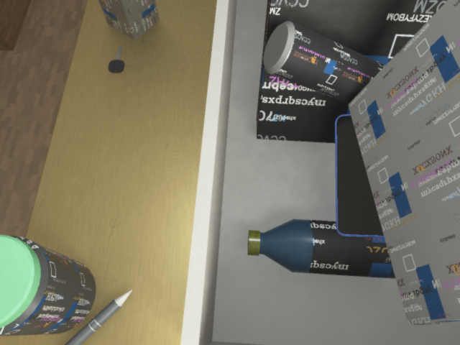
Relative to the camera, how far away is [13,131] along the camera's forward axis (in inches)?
48.19

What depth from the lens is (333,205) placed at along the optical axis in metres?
0.471

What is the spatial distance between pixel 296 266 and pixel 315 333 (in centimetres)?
8.8

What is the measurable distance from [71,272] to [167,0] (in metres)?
0.506

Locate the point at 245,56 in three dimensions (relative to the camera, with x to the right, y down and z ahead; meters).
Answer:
(0.026, -0.195, 0.578)

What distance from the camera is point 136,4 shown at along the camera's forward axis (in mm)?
550

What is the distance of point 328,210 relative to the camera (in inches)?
18.40

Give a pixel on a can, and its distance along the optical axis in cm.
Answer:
(318, 62), 33.9 cm

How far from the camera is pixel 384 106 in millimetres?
317

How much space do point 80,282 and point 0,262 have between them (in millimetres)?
99

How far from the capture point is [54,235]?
45.4 centimetres

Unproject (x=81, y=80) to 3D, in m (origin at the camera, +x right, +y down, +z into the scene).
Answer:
(-0.240, -0.148, 0.558)

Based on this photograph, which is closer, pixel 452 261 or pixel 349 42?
pixel 452 261

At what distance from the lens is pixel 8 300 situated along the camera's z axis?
0.921 ft

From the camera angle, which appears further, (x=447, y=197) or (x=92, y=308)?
(x=92, y=308)

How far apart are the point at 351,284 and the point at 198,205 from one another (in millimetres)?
281

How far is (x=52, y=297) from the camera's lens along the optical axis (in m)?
0.317

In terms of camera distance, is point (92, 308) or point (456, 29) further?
point (92, 308)
